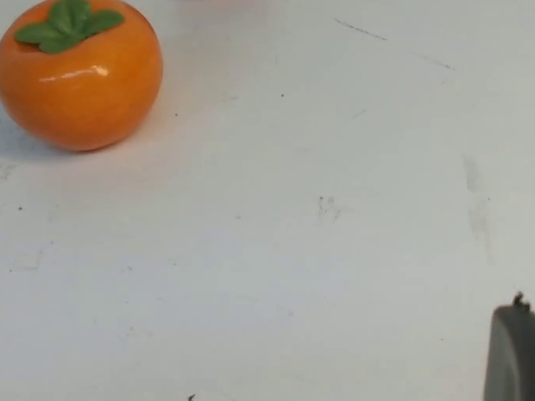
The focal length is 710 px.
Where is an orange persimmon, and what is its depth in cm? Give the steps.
Pixel: (77, 70)
Edges: (7, 30), (151, 107)
Apparent size = sqrt((151 - 7)^2 + (107 - 30)^2) = 163 px
Real size: about 8.1 cm
Distance from the camera = focal length * real size / apparent size = 710 * 8.1 / 163 = 35.3 cm
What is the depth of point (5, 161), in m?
0.374
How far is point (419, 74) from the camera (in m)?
0.388
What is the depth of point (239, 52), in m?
0.427
